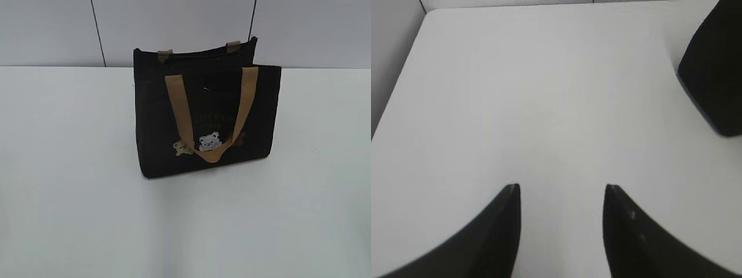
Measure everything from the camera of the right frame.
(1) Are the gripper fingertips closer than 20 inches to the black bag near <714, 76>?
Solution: yes
